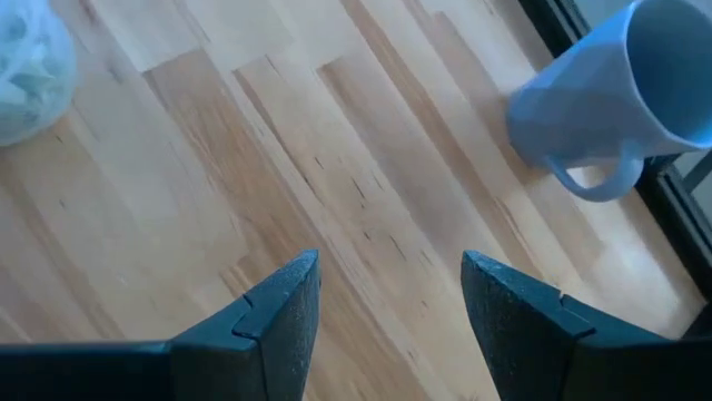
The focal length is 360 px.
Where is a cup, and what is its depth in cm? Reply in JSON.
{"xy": [614, 105], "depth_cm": 18.6}
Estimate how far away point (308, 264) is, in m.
0.094
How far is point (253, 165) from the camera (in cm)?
21.3
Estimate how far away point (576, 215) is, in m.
0.280
